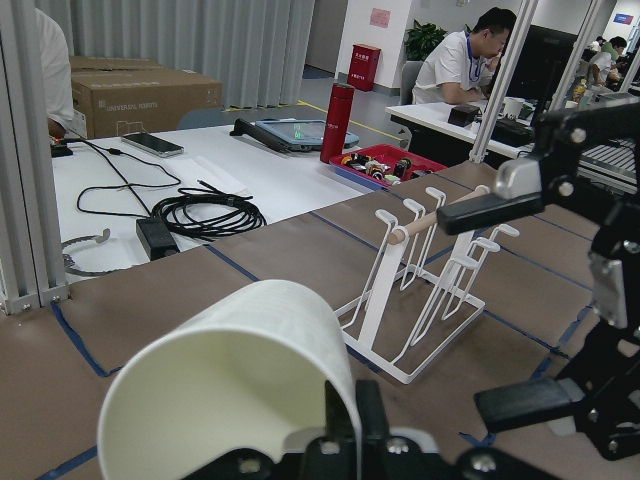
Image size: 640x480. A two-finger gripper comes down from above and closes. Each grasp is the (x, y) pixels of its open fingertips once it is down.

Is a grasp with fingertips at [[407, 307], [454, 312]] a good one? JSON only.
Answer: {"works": true}

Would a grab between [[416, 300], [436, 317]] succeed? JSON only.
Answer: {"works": true}

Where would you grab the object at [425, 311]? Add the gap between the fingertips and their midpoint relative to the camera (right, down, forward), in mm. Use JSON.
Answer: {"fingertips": [[416, 302], [437, 316]], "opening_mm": 31, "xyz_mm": [123, 80, 547]}

